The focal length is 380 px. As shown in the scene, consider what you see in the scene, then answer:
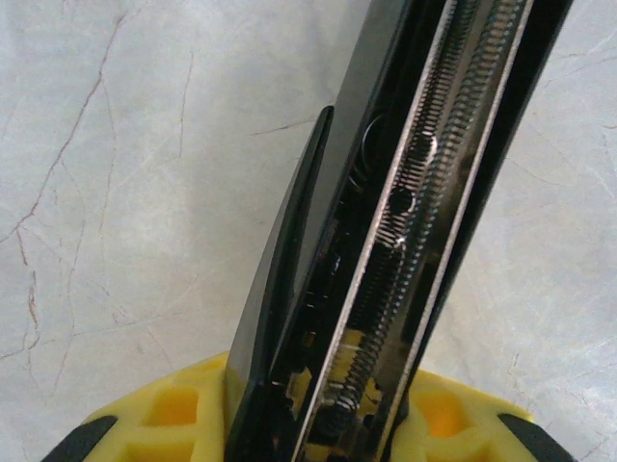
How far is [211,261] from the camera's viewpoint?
0.335 feet

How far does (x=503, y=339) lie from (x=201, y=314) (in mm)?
91

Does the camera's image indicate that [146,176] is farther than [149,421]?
Yes

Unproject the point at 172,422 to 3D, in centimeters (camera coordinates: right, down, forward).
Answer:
(-2.4, 3.5, 7.0)

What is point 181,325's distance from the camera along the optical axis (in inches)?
4.25

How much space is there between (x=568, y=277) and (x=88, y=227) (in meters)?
0.135

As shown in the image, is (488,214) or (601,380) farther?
(601,380)

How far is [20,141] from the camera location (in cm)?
9.0

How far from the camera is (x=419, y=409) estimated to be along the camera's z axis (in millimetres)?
68

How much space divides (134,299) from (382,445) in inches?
3.00

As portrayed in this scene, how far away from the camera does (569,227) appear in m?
0.105

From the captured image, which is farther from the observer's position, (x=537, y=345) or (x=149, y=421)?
(x=537, y=345)

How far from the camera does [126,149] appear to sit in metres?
0.091

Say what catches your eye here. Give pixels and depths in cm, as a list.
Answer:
- long coil spring (424,192): 5.3 cm

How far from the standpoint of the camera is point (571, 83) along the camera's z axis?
0.301 feet

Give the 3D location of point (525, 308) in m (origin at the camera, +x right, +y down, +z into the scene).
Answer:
(0.067, 0.023, 0.112)

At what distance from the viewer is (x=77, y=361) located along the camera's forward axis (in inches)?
4.33

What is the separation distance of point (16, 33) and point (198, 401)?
0.088m
